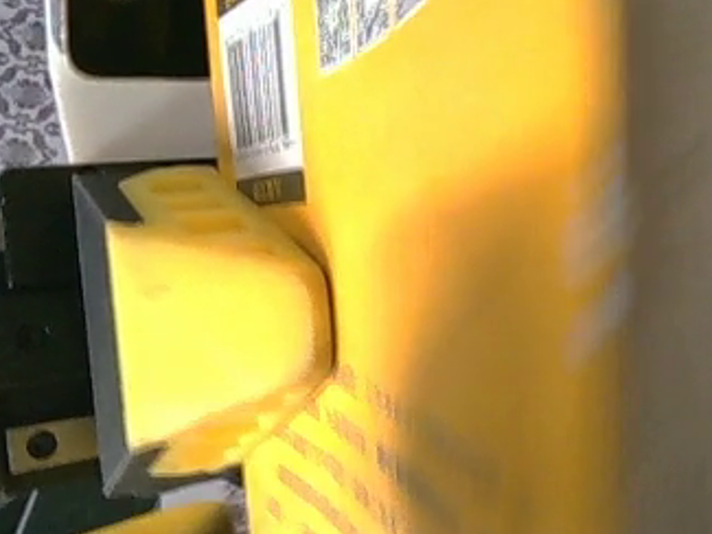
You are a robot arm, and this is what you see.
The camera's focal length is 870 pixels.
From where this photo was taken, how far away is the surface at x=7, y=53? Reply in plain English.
The distance from the camera to the surface at x=7, y=53 is 85.1 centimeters.
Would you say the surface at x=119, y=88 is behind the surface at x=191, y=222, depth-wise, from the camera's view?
yes
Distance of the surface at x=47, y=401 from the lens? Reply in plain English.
The distance from the camera to the surface at x=47, y=401 comes out to 18.5 centimeters.
